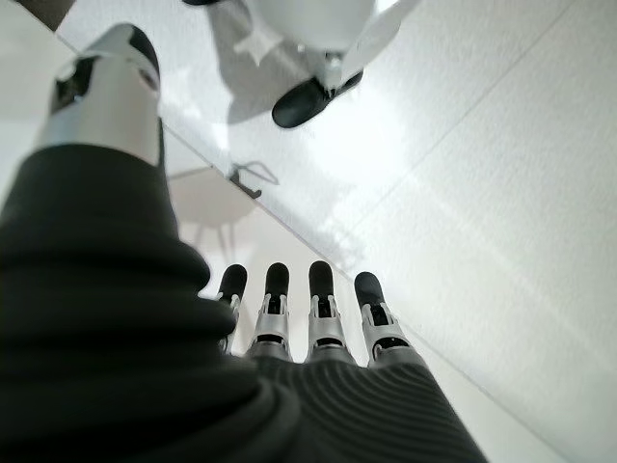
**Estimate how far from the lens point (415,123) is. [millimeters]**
492mm

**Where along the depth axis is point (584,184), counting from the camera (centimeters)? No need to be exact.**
49cm

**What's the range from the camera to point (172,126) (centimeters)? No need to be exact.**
53cm

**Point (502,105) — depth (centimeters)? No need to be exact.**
47cm

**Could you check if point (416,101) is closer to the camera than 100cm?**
Yes

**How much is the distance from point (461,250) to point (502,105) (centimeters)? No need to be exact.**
25cm

